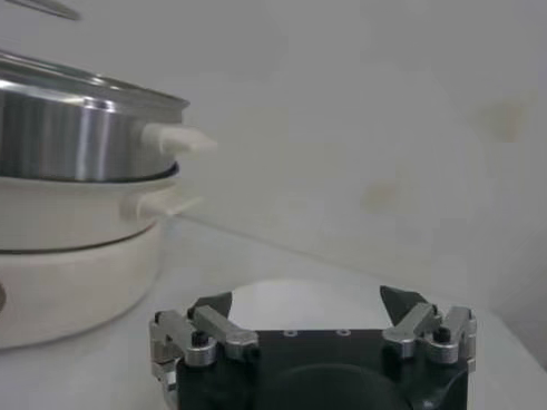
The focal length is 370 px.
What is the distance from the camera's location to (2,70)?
243 millimetres

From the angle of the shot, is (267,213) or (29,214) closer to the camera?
(29,214)

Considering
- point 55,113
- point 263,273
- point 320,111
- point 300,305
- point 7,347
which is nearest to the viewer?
point 55,113

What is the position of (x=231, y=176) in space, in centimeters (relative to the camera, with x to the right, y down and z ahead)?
(-7.6, -5.2, 67.7)

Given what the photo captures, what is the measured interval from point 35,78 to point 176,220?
0.452 metres

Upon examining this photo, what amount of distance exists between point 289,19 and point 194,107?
222 mm

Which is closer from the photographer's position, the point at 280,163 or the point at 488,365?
the point at 488,365

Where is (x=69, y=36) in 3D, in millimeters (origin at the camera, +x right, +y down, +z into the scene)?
(-369, -305, 683)

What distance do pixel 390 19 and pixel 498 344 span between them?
53.4 cm

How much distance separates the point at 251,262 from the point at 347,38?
397mm

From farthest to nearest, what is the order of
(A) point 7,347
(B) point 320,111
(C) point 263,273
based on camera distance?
1. (B) point 320,111
2. (C) point 263,273
3. (A) point 7,347

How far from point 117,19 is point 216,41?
0.185 m

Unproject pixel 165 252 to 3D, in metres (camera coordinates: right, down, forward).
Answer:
(-0.160, 0.070, 0.551)

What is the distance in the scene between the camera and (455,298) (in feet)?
2.149

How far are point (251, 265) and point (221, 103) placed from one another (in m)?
0.294

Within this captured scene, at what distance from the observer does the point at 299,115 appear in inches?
25.12

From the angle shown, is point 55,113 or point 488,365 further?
point 488,365

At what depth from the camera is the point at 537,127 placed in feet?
1.890

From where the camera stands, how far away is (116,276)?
348 mm

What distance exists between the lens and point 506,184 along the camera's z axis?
0.602 m

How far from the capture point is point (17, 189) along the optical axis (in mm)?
263

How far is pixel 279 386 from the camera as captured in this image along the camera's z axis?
0.131 meters

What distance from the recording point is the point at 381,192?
639 mm
